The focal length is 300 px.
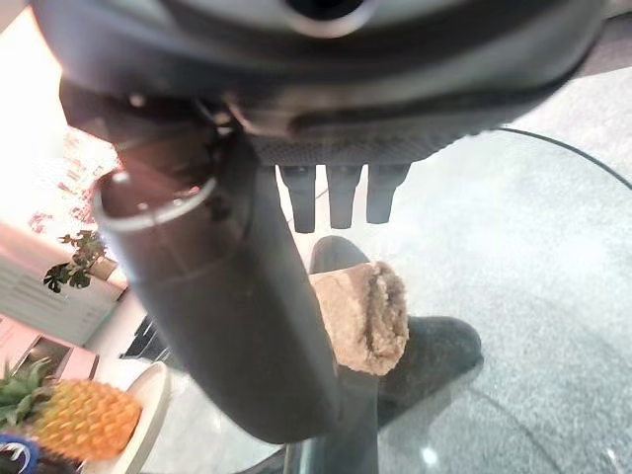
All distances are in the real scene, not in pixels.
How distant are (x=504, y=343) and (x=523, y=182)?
1.134ft

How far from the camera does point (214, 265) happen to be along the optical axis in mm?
58

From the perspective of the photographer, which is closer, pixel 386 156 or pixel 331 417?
pixel 386 156

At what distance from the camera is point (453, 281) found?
0.606m

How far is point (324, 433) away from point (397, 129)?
0.091 m

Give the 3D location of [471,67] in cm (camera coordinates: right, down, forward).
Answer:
(2.6, -3.0, 4.9)

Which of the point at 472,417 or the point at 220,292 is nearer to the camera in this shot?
the point at 220,292

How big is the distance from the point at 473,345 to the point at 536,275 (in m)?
0.165

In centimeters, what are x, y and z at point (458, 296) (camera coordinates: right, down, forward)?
(28.0, 9.8, 58.0)

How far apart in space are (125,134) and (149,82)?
10 mm

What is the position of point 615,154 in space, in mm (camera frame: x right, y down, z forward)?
(523, -160, 511)

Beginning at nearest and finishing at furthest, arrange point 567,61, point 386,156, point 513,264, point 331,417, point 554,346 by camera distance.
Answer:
point 567,61, point 386,156, point 331,417, point 554,346, point 513,264

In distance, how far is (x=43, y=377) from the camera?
0.382 meters

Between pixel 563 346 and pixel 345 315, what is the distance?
1.365ft

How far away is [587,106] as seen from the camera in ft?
1.973

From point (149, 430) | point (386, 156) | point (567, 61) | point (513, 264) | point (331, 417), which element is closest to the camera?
point (567, 61)

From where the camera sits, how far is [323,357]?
0.086 metres

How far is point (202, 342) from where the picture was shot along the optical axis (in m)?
0.066

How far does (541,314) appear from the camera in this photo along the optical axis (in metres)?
0.462

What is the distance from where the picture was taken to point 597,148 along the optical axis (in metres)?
0.540

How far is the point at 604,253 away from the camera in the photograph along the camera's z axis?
0.445 meters

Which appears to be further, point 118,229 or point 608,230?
point 608,230
